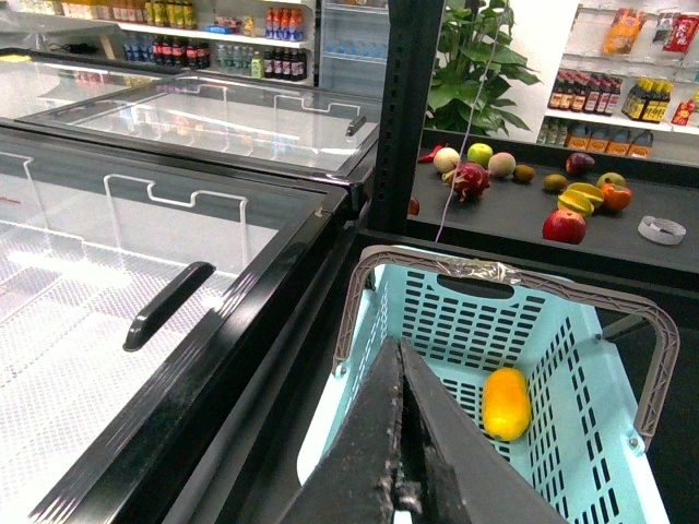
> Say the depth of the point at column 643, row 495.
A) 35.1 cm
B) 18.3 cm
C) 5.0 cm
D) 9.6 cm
A) 35.1 cm
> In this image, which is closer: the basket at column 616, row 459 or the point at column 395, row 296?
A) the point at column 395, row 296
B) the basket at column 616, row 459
B) the basket at column 616, row 459
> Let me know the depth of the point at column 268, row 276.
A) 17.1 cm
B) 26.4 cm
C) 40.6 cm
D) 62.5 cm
D) 62.5 cm
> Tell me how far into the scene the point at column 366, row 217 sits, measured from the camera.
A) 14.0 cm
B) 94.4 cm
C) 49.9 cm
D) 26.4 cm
B) 94.4 cm
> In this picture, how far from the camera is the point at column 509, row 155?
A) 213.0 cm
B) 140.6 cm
B) 140.6 cm
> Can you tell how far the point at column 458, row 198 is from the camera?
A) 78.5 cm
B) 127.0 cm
B) 127.0 cm
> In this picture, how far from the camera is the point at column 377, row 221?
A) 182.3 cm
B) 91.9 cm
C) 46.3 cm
B) 91.9 cm
